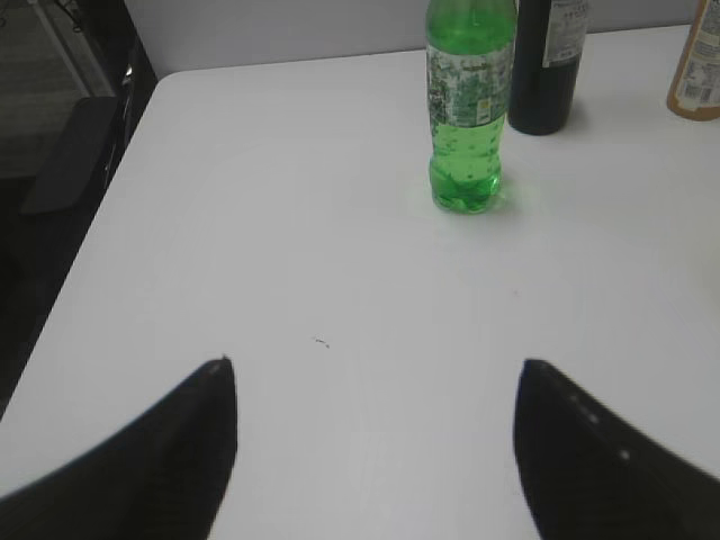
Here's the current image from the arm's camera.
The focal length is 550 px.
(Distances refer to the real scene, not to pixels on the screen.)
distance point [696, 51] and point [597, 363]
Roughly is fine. ~0.29 m
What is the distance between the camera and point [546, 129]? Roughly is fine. ~0.52 m
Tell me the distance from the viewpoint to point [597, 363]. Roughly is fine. ~0.38 m
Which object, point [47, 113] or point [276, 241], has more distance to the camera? Point [47, 113]
